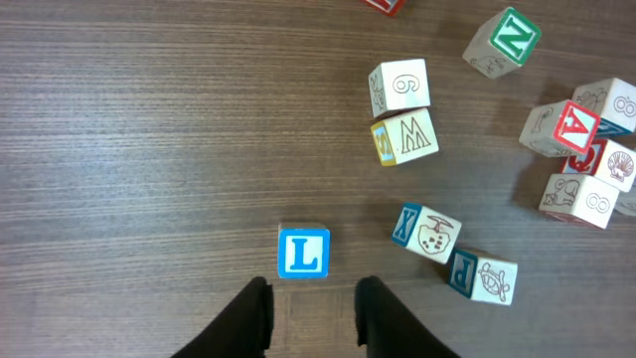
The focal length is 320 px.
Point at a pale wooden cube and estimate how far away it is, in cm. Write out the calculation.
Pixel: (398, 79)
Endpoints: (370, 92), (428, 84)
Size in pixels = √((428 − 370)² + (92 − 84)²) = 59 px
Real size ≈ 3.9 cm
Depth = focal length × real size ÷ size in pixels = 320 × 3.9 ÷ 59 = 21.2 cm
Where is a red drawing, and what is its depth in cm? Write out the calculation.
Pixel: (433, 237)
Endpoints: (432, 254), (437, 216)
Size in pixels = √((437 − 432)² + (254 − 216)²) = 38 px
Real size ≈ 2.4 cm
Depth = focal length × real size ÷ size in pixels = 320 × 2.4 ÷ 38 = 20.2 cm
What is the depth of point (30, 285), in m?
0.207
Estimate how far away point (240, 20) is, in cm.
22.2
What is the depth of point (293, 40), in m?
0.226
